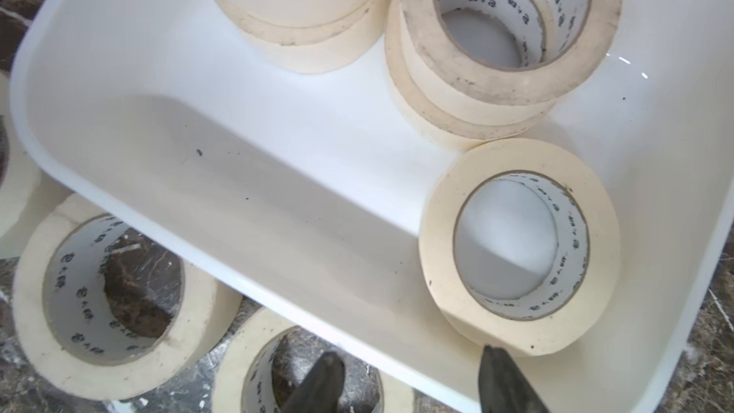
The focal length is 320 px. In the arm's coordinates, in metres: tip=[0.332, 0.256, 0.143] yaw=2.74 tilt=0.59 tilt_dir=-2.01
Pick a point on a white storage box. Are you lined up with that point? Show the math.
White storage box: at (271, 170)
Spot straight below the gripper: (410, 288)
Gap right in the picture ≈ -0.098 m
Gap up in the picture ≈ 0.074 m
Picture right, in the arm's axes = (cos(yaw), sin(yaw)) = (cos(2.74), sin(2.74)) = (-0.920, 0.391)
Picture up, in the arm's axes = (-sin(yaw), cos(yaw)) = (-0.391, -0.920)
Move = gap right · picture right + gap up · picture up = -0.098 · (-0.920, 0.391) + 0.074 · (-0.391, -0.920) = (0.061, -0.106) m
New position = tip + move = (0.332, 0.256) + (0.061, -0.106) = (0.393, 0.150) m
Length of the move = √(0.061² + (-0.106)²) = 0.122 m
Lined up (within 0.02 m)? 0.122 ≥ 0.02, so no
